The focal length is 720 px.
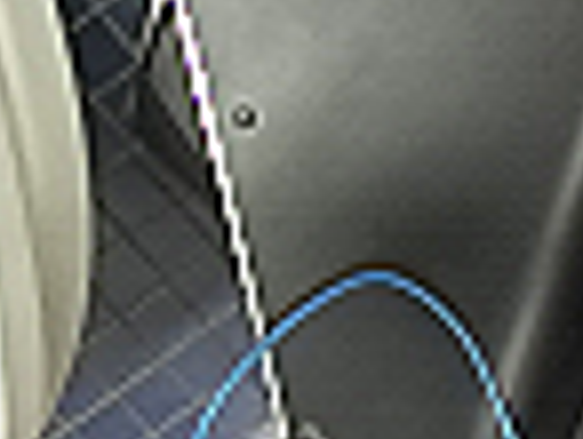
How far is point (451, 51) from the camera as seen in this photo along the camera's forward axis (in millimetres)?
298

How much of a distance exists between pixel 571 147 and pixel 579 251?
0.046 metres

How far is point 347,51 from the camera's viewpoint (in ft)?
0.976

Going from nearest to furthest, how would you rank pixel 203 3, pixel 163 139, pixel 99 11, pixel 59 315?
pixel 59 315 → pixel 203 3 → pixel 163 139 → pixel 99 11

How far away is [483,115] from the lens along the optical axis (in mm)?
301

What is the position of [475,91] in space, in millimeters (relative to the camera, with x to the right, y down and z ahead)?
(79, -55, 300)

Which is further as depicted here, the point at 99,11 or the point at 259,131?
the point at 99,11

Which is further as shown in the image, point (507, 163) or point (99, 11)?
point (99, 11)

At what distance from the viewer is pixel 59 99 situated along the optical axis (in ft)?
0.701

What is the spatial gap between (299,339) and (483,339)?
0.268 feet

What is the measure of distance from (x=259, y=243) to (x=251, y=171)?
30 millimetres

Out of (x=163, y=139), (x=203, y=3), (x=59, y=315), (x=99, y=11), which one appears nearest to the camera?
(x=59, y=315)

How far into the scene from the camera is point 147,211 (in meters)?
0.644

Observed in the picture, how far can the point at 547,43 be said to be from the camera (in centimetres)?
29.7

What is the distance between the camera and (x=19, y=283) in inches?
7.33

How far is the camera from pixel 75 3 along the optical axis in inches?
23.65

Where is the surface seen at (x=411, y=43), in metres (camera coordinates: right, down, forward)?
(0.051, -0.075, 0.298)

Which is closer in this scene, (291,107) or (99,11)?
(291,107)

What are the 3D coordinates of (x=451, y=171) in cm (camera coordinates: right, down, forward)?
(6.9, -2.1, 30.4)

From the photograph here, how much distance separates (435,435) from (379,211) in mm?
105

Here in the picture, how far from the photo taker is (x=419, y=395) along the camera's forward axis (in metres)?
0.317

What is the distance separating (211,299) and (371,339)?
368 mm

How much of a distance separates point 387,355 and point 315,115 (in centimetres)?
10.9
